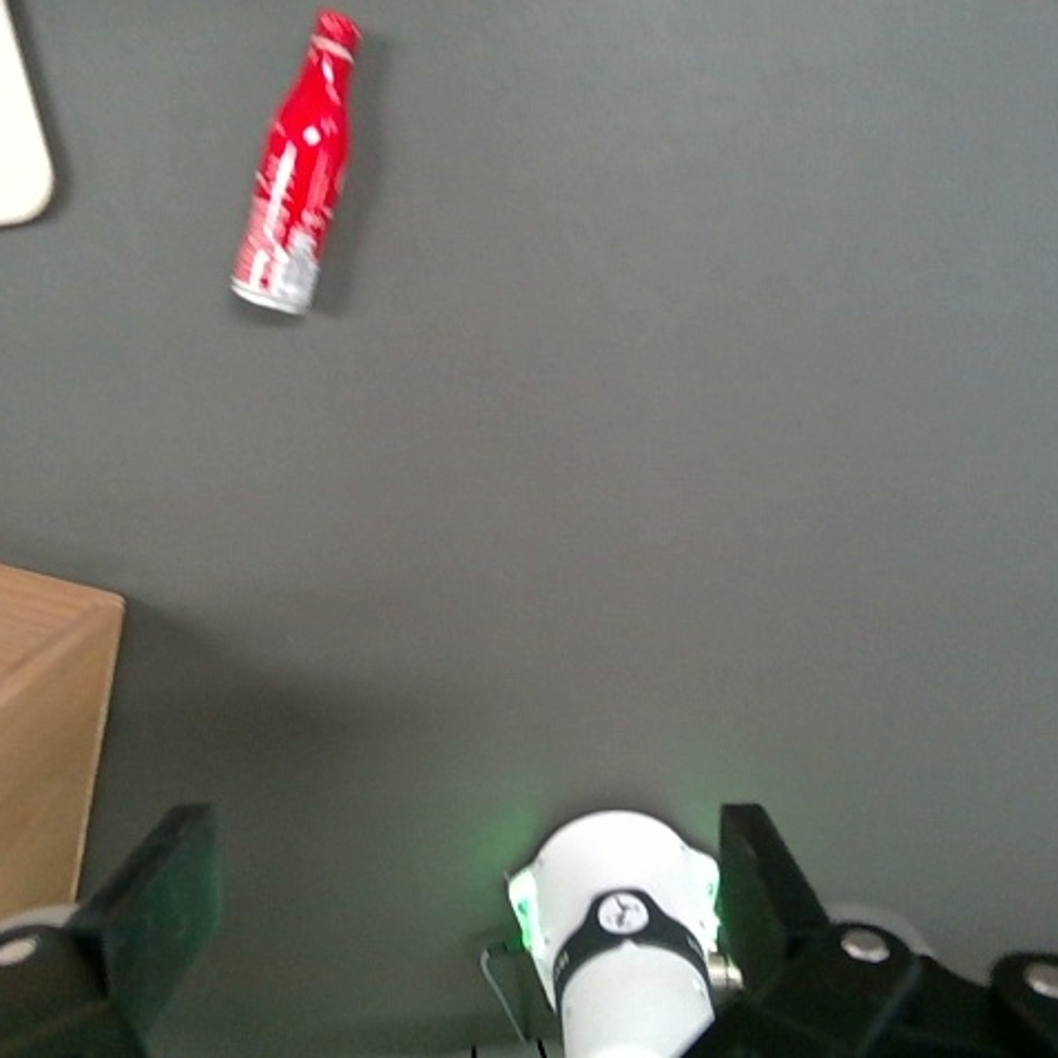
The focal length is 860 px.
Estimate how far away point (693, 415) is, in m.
0.647
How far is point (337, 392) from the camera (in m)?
0.632
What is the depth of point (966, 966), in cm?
81.1
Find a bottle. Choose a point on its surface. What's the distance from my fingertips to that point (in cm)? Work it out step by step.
Where the fingertips would meet: pixel (458, 821), depth ~ 15.5 cm
Bottle: pixel (308, 140), depth ~ 54.3 cm
Ahead = object depth - fingertip depth = 54.3 - 15.5 = 38.8 cm
Right of the fingertips ~ -12.1 cm
Down from the fingertips ~ -30.2 cm
Distance = sqrt(ahead**2 + right**2 + down**2) = sqrt(38.8**2 + (-12.1)**2 + (-30.2)**2) = 50.6 cm
